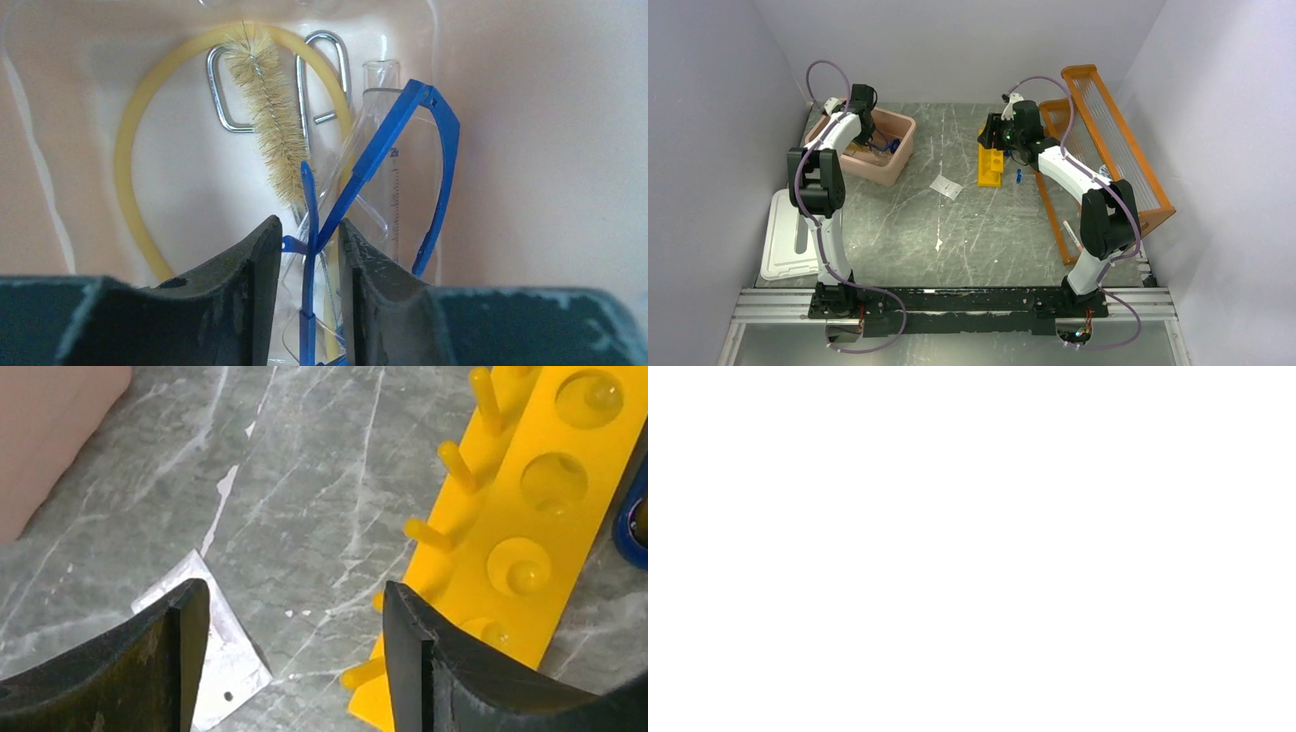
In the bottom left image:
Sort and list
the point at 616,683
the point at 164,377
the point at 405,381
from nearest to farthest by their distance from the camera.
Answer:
the point at 616,683
the point at 405,381
the point at 164,377

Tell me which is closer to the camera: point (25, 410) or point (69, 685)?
point (69, 685)

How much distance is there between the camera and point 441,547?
0.274m

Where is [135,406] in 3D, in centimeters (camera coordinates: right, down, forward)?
(-13.1, -10.0, 38.7)

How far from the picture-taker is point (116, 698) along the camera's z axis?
85mm

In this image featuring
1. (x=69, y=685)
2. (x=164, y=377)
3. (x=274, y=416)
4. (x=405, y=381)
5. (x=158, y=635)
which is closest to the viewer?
(x=69, y=685)

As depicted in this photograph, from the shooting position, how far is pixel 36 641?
15.65 inches

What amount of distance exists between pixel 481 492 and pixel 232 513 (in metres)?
0.152

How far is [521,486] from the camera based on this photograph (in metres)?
0.201

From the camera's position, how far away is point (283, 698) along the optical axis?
0.324 metres

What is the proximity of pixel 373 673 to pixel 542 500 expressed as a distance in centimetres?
12.3

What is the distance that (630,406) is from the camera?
189mm

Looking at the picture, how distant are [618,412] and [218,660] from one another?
0.813ft

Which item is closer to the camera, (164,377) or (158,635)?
(158,635)

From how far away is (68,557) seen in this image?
0.395m

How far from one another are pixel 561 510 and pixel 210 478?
0.227 meters

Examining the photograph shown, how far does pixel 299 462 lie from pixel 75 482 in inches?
6.98

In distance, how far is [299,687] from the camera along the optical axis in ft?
1.052

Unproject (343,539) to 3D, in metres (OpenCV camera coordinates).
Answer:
(0.011, -0.005, 0.320)

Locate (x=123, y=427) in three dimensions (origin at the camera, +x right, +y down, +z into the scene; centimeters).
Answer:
(-14.1, -8.6, 39.0)

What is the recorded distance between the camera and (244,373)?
35.7cm

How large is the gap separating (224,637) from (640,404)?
0.808 ft

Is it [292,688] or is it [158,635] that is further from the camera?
[292,688]
